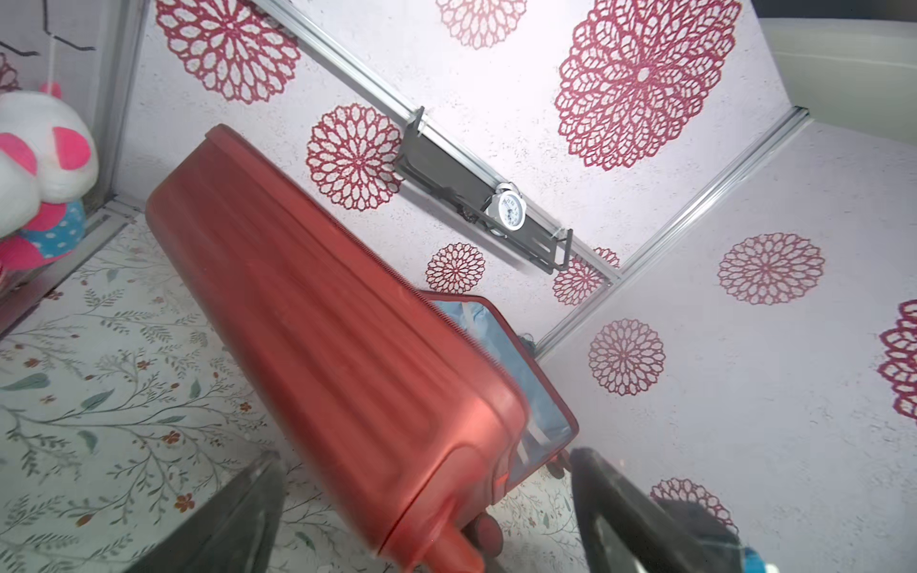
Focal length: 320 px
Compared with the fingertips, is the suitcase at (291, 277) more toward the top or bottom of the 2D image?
top

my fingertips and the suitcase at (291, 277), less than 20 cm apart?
yes

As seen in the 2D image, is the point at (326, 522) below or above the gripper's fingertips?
below

